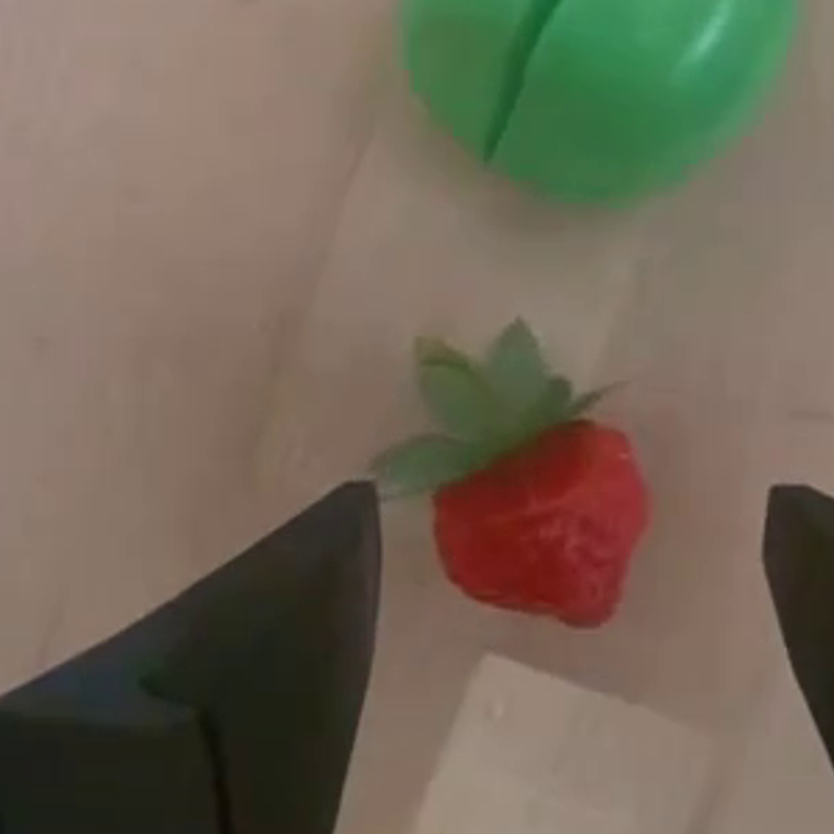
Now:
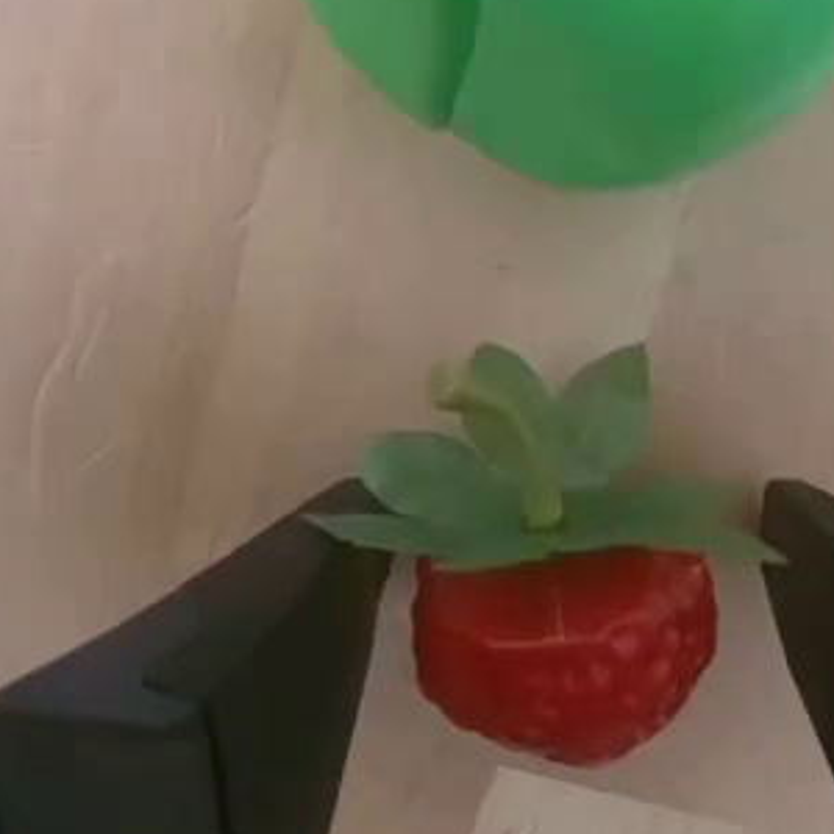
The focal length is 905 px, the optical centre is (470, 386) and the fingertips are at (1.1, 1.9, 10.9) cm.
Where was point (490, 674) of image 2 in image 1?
[489, 542]
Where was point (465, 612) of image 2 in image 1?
[469, 502]
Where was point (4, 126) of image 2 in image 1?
[177, 141]
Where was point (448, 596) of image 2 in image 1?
[456, 494]
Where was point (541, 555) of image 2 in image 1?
[515, 443]
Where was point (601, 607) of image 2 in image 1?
[559, 477]
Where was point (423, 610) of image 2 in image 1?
[441, 510]
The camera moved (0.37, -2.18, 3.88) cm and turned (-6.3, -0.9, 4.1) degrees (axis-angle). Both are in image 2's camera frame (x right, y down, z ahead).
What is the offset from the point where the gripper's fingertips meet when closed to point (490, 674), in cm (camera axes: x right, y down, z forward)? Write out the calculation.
In image 1: (489, 542)
Lens distortion: small
With the camera's turn undone = (489, 542) rotated by (6.3, 0.9, -4.1) degrees = (510, 439)
Disparity in y = 439 - 674 = -235 px
Pixels from centre = 439 - 386 = 53 px
Depth = (focal length * move down - pixels from centre * move ahead) / disparity = (905 * (-2.18) - 53 * 3.88) / (-235) = (-1972.9 - 205.64) / (-235) = -2178.54 / (-235) = 9.3 cm
Right of the camera = (x - centre x) * depth / focal length = (490 - 470) * 9.3 / 905 = 0.2 cm
Down from the camera = (y - centre y) * depth / focal length = (674 - 386) * 9.3 / 905 = 3.0 cm
Offset = (right, down, depth) - fingertips = (0.2, 3.0, 9.3) - (1.1, 1.9, 10.9) = (-0.9, 1.1, -1.6) cm
If I closed now, would that point be between the fingertips? yes
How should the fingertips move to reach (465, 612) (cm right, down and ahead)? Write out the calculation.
In image 1: (469, 502)
Lens distortion: small
With the camera's turn undone = (469, 502) rotated by (6.3, 0.9, -4.1) degrees = (488, 401)
Disparity in y = 401 - 612 = -211 px
Pixels from centre = 401 - 386 = 15 px
Depth = (focal length * move down - pixels from centre * move ahead) / disparity = (905 * (-2.18) - 15 * 3.88) / (-211) = (-1972.9 - 58.2) / (-211) = -2031.1 / (-211) = 9.6 cm
Right of the camera = (x - centre x) * depth / focal length = (465 - 470) * 9.6 / 905 = -0.1 cm
Down from the camera = (y - centre y) * depth / focal length = (612 - 386) * 9.6 / 905 = 2.4 cm
Offset = (right, down, depth) - fingertips = (-0.1, 2.4, 9.6) - (1.1, 1.9, 10.9) = (-1.2, 0.5, -1.3) cm
If I closed now, would that point be between the fingertips? yes
